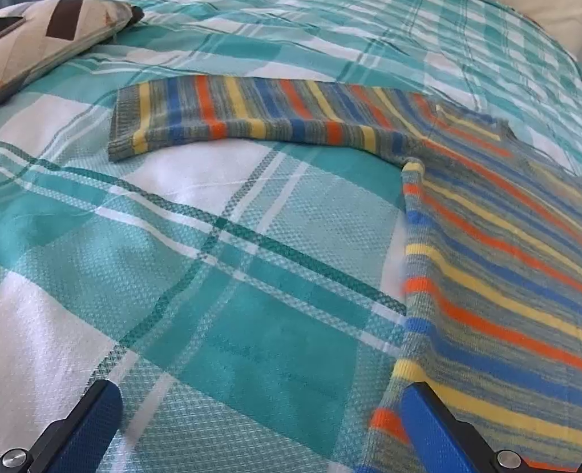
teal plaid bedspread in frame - Yes
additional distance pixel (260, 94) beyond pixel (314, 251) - 108 mm
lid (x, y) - Can't see any lid
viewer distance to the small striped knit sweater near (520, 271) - 218 mm
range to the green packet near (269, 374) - Not found
